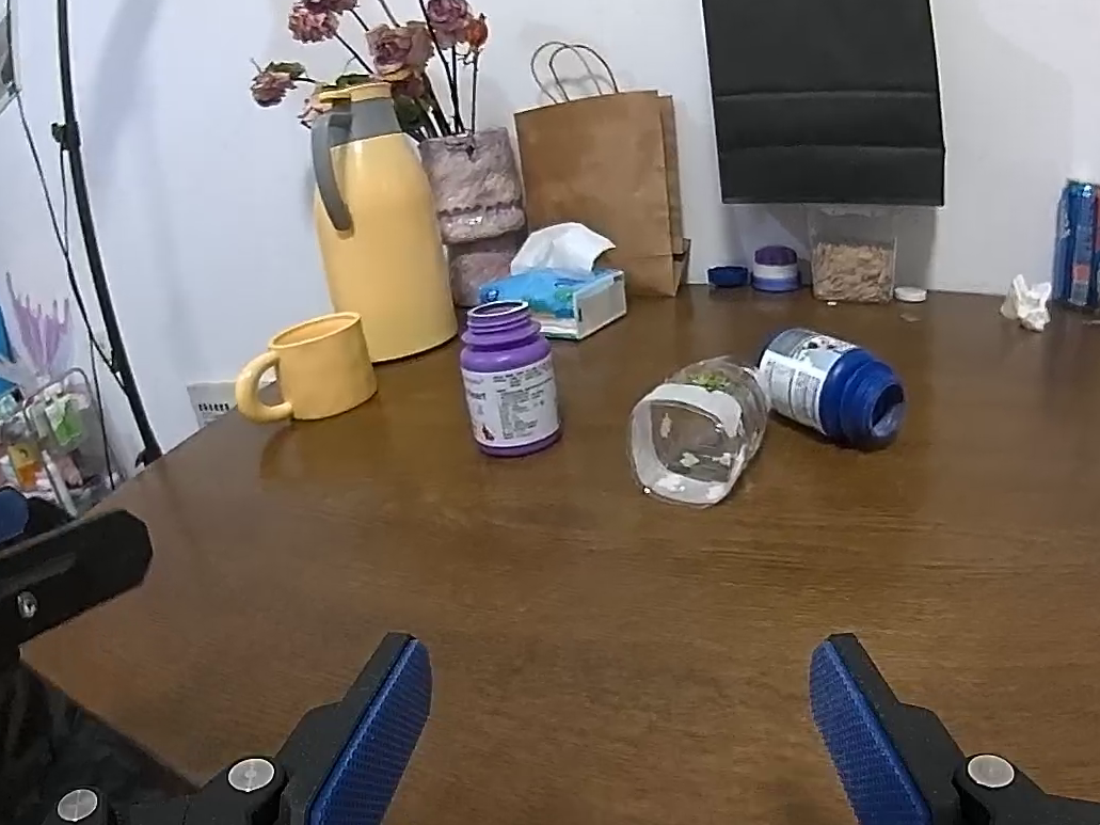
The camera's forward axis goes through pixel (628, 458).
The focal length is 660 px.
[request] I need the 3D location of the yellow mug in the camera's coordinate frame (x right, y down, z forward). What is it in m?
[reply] (-0.279, -0.077, 0.548)
